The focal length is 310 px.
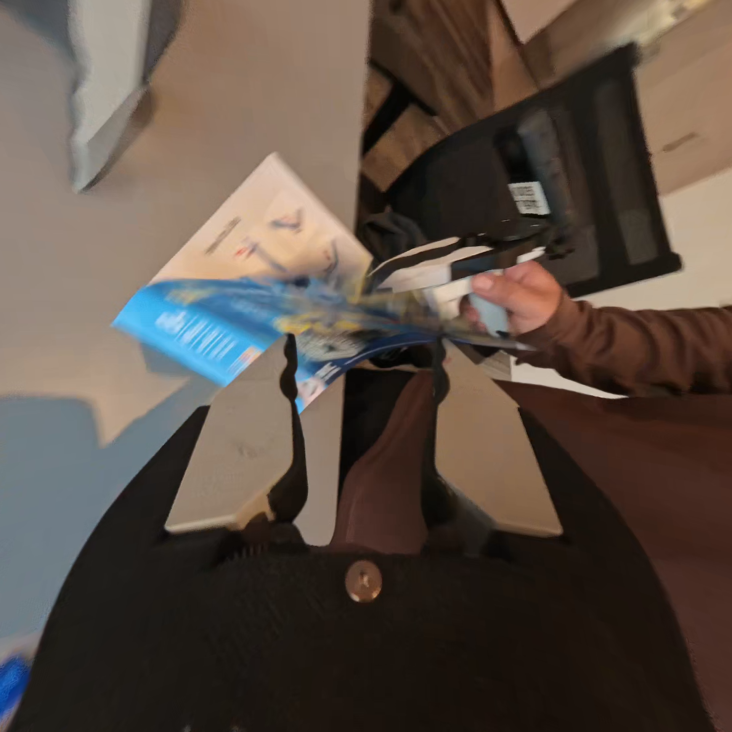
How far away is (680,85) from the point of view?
4.122 meters

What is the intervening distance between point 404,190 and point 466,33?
3.426 m

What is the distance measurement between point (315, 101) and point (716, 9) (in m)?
6.772

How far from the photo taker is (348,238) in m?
0.315

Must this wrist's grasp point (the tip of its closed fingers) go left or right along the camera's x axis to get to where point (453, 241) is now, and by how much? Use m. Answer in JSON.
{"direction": "right", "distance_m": 0.087}

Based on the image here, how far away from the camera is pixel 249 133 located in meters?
0.256

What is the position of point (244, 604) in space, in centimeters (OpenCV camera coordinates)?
(-1.9, 3.7, 4.7)

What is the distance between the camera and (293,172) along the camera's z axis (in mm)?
282

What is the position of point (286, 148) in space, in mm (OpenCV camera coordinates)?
(-73, -199, 281)

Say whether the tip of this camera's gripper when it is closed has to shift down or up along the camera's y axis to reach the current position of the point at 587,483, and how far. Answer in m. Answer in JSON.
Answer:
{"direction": "down", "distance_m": 0.041}

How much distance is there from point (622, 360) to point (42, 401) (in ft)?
1.470

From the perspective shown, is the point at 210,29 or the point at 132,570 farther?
the point at 210,29

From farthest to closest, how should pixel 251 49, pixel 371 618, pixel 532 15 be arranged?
pixel 532 15, pixel 251 49, pixel 371 618

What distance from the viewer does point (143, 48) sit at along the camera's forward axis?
15.0 centimetres

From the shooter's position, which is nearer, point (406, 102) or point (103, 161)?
point (103, 161)

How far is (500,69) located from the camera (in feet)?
11.349

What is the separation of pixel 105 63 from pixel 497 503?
24.8 centimetres

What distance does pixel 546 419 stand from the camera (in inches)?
10.44

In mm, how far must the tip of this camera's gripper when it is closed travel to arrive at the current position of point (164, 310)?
116

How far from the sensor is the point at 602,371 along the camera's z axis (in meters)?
0.320

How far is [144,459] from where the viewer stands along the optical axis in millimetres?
178

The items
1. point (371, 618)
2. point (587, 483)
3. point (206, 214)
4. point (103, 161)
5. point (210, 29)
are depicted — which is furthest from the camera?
point (210, 29)

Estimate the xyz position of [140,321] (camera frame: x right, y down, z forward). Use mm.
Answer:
(-125, -24, 170)

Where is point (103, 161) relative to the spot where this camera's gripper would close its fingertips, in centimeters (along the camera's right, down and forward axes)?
(-14.5, -9.8, 1.7)

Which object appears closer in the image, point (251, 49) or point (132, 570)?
point (132, 570)

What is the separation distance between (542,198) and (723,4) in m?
6.767

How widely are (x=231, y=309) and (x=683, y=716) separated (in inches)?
8.09
